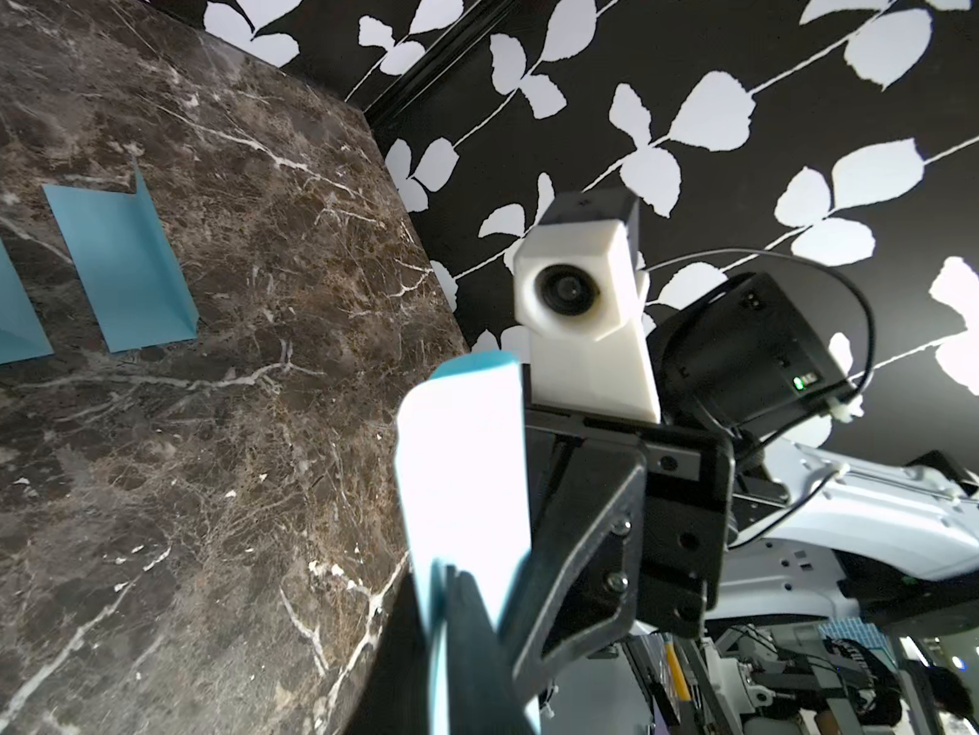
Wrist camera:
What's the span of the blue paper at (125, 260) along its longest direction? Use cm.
11.9
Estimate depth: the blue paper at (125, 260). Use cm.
30.8
